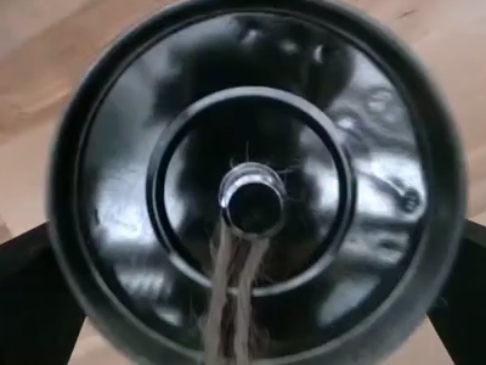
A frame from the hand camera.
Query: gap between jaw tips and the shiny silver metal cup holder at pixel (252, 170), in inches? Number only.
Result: 1.6
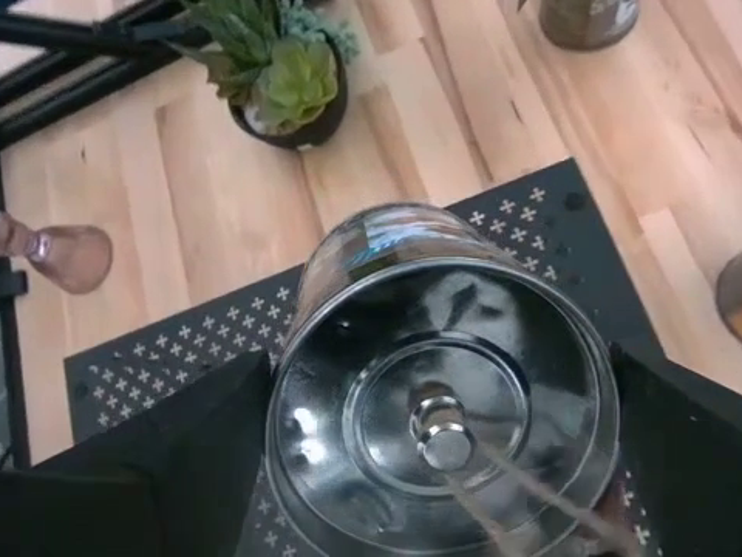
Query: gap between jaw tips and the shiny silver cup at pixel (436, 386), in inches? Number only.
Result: 0.3
